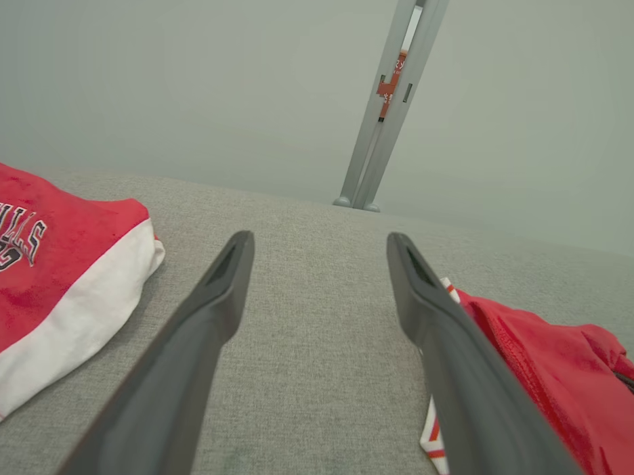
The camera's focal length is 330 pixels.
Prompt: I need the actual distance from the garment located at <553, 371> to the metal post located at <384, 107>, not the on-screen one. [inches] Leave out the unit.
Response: 21.4

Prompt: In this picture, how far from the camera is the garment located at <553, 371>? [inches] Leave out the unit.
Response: 8.9

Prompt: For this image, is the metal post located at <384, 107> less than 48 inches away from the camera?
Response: Yes.

